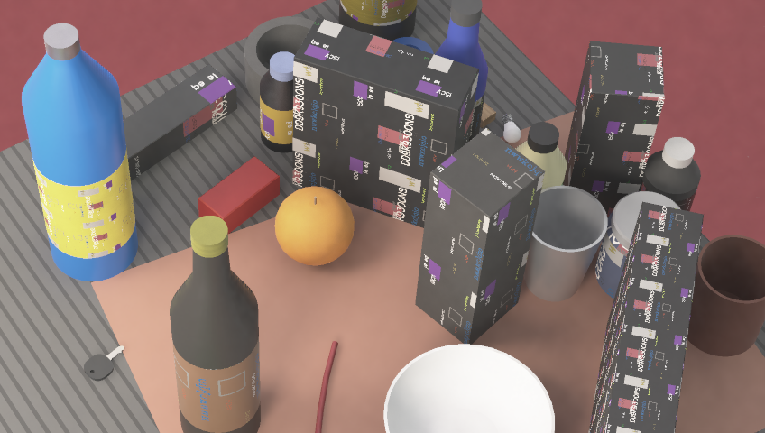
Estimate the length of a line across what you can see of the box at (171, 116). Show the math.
Physical size ~ 5.6 cm
Edge pixels: (159, 98), (188, 141)
Size in the image = sqrt((188 - 159)**2 + (141 - 98)**2) = 52 px
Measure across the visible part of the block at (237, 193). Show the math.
Physical size ~ 4.7 cm
Edge pixels: (225, 177), (252, 213)
Size in the image = sqrt((252 - 225)**2 + (213 - 177)**2) = 45 px
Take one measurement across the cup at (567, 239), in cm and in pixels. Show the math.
Physical size ~ 11.7 cm
Edge pixels: (555, 300), (578, 189)
Size in the image = sqrt((578 - 555)**2 + (300 - 189)**2) = 113 px
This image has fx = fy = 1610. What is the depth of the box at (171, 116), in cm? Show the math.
Depth = focal length * physical size / size in the image = 1610 * 5.6 / 52 = 173.4 cm
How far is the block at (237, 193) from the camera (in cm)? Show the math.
Depth = focal length * physical size / size in the image = 1610 * 4.7 / 45 = 168.2 cm
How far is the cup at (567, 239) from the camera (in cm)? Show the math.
Depth = focal length * physical size / size in the image = 1610 * 11.7 / 113 = 166.7 cm
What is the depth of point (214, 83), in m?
1.741
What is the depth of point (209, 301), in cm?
134.2
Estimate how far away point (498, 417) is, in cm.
154.6
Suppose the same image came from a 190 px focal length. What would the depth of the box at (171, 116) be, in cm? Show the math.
Depth = focal length * physical size / size in the image = 190 * 5.6 / 52 = 20.5 cm
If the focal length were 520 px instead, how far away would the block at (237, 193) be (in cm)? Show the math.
Depth = focal length * physical size / size in the image = 520 * 4.7 / 45 = 54.3 cm
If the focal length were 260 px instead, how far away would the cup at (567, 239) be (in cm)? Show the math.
Depth = focal length * physical size / size in the image = 260 * 11.7 / 113 = 26.9 cm
